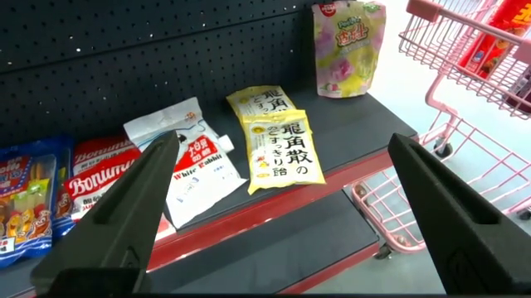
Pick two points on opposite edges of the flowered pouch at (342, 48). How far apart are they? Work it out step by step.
Physical size ~ 15.2 cm
Edges: (314, 50), (380, 47)
Apparent size = sqrt((380 - 314)**2 + (50 - 47)**2) = 66 px
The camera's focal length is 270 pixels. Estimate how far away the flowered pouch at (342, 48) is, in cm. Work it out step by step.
Distance from the camera = focal length * physical size / apparent size = 270 * 15.2 / 66 = 62.2 cm
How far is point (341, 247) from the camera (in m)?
0.82
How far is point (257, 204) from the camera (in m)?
0.46
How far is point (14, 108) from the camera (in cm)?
46.7
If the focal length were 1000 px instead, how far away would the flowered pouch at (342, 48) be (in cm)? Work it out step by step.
Distance from the camera = focal length * physical size / apparent size = 1000 * 15.2 / 66 = 230.3 cm
